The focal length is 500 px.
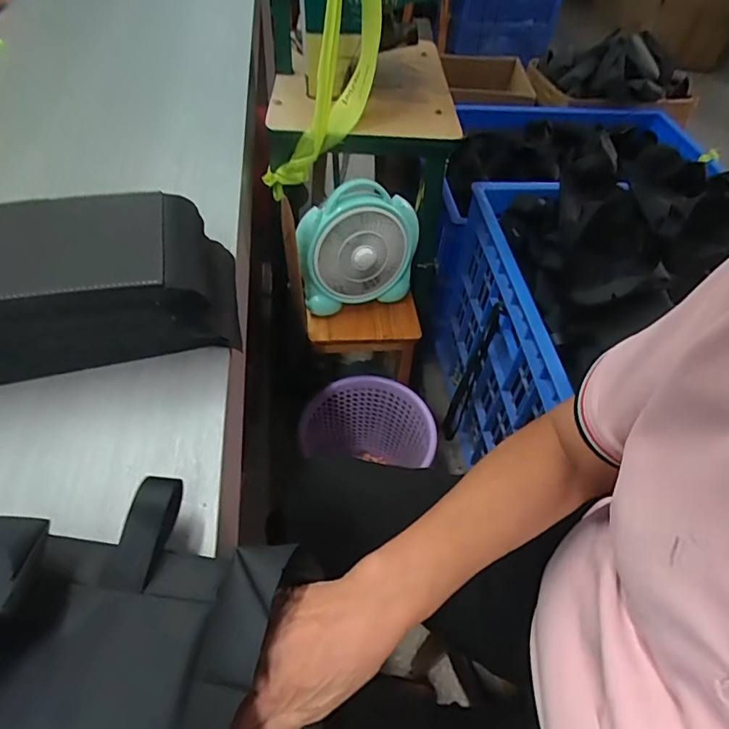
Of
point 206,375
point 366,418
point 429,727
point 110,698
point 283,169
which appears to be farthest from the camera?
point 366,418

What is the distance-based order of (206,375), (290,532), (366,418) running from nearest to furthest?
(206,375) < (290,532) < (366,418)

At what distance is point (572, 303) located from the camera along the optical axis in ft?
2.566

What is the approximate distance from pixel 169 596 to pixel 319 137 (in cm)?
72.1

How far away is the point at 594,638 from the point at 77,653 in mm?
338

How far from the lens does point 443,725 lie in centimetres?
43.9

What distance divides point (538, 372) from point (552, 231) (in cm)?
27.1

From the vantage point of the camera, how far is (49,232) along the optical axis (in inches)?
20.40

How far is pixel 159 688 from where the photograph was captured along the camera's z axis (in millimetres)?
315

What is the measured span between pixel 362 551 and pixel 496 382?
51.4 centimetres

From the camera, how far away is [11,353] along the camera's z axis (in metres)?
0.460

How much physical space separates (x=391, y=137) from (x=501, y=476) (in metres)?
0.651

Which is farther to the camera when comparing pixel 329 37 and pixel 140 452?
pixel 329 37

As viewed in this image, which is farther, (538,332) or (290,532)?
(538,332)

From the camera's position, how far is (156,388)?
1.624ft

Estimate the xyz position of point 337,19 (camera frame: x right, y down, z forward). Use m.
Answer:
(-0.042, -0.531, 0.773)

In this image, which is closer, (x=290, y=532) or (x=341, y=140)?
(x=290, y=532)

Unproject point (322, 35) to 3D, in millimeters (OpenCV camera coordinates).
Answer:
(-68, -525, 802)

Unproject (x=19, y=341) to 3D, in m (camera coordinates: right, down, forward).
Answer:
(-0.312, -0.021, 0.454)

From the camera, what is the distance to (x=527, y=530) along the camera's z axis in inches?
15.11

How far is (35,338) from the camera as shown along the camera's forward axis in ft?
1.498

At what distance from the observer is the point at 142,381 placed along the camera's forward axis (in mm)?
496

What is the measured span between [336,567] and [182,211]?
1.408 ft
